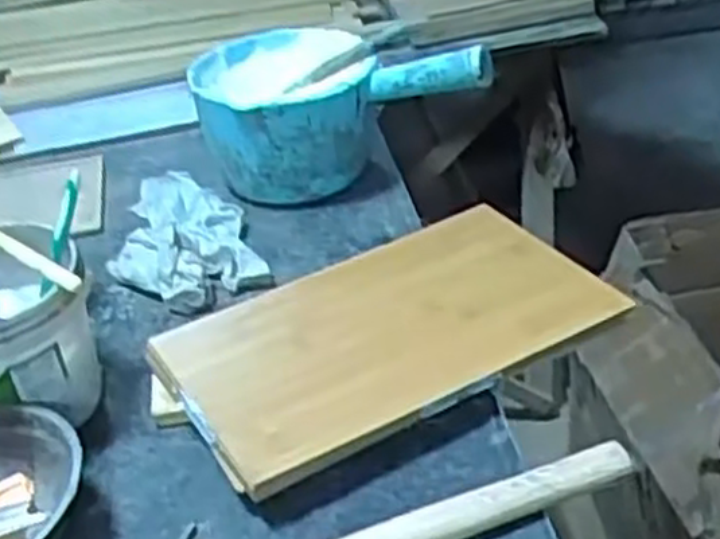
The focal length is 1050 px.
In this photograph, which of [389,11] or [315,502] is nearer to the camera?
[315,502]

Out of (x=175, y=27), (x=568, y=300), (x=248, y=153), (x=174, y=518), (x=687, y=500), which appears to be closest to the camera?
(x=174, y=518)

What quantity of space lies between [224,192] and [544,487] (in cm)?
42.5

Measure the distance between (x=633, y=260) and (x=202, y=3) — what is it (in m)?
0.697

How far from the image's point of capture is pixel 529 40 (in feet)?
4.425

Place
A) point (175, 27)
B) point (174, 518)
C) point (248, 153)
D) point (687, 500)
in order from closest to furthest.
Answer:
point (174, 518), point (248, 153), point (687, 500), point (175, 27)

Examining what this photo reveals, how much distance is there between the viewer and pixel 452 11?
1393 mm

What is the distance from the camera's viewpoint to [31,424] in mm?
661

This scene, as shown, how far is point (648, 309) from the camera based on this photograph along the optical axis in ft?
4.801

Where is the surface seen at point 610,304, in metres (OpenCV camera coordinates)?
(0.171, 0.024, 0.720)

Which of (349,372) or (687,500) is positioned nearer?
(349,372)

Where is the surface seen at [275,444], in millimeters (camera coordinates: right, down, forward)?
(-53, 109, 650)

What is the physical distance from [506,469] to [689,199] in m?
1.779

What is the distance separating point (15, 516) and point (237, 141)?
365mm

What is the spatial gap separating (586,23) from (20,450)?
3.194 ft

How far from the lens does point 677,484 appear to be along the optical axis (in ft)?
4.258

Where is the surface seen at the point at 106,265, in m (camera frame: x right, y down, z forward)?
(-0.208, -0.003, 0.860)

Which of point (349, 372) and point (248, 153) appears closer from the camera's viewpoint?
point (349, 372)

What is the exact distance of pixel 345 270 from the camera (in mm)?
782

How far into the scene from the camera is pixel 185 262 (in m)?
0.811

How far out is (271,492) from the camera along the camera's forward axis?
627 mm

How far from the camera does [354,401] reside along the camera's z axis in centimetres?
67.1

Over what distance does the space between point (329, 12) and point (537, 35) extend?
10.93 inches
